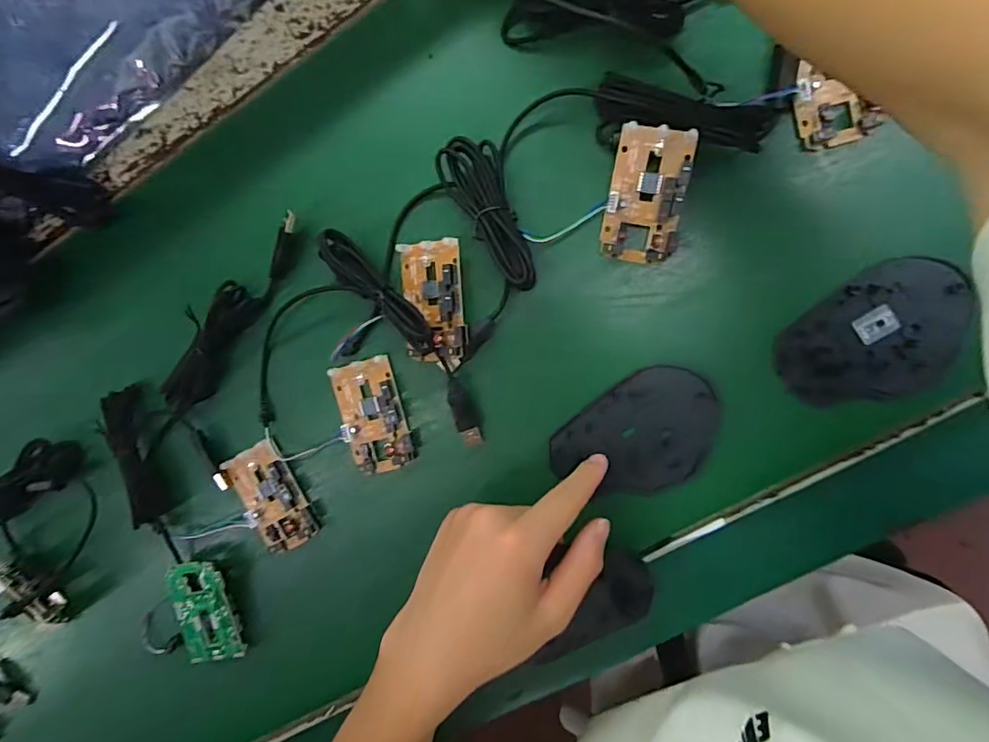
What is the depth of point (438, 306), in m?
0.329
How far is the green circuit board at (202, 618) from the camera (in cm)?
38.1
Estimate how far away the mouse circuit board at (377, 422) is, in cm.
36.0
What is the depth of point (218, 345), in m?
0.353
